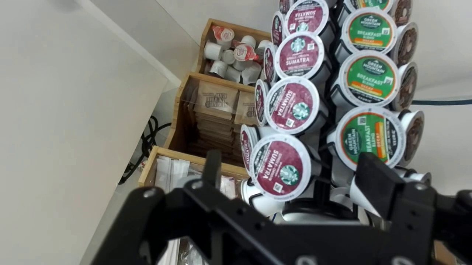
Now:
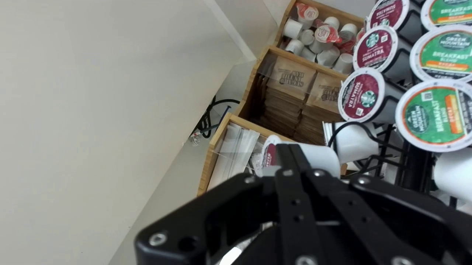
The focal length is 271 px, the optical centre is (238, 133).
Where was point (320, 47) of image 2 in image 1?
[241, 65]
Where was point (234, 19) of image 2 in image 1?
[152, 49]
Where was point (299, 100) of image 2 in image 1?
[228, 120]
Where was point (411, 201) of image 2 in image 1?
on the gripper
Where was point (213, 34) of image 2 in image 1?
[133, 66]
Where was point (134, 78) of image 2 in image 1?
[47, 127]
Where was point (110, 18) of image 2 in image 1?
[8, 69]
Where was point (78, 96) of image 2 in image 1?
out of view
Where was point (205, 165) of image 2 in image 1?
hidden
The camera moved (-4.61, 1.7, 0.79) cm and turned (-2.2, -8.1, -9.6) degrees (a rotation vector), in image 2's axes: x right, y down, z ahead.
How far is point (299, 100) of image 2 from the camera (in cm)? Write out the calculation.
Same point in image 1: (228, 120)
Lens distortion: small
Corrected for the turn = (228, 120) rotated by (2.2, 8.1, 9.6) degrees = (269, 111)
Disparity in x = 269 - 299 = -30 px
Pixels from centre = 269 - 238 = 31 px
Depth = (focal length × move right - pixels from centre × move ahead) / disparity = (271 × (-4.61) - 31 × 0.79) / (-30) = (-1249.31 - 24.49) / (-30) = -1273.8 / (-30) = 42.5 cm
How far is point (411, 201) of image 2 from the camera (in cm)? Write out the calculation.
Same point in image 1: it moves with the camera, so can't triangulate
Depth ≈ 10.5 cm
